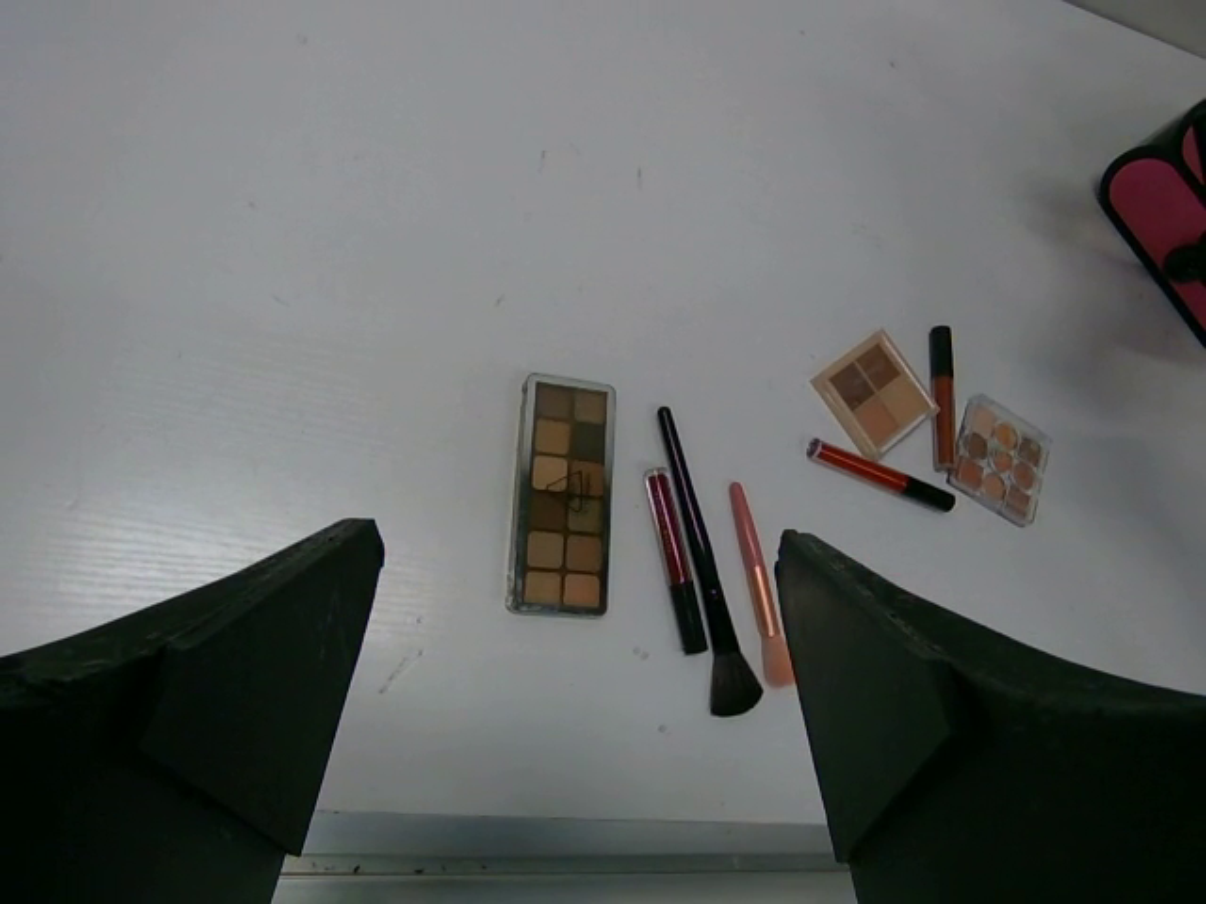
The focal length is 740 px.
**Question:** closest to cam between the red pencil at (879, 475) and the narrow brown palette at (564, 494)?
**Answer:** The narrow brown palette

**Question:** closest to cam between the orange tube at (941, 396) and the dark red tube at (673, 560)?
**Answer:** The dark red tube

**Question:** The narrow brown palette at (564, 494) — how long is it in centimeters? No need to be exact.
**Answer:** About 13 cm

**Question:** The narrow brown palette at (564, 494) — how wide is it in reality in centimeters? No need to be exact.
**Answer:** About 5 cm

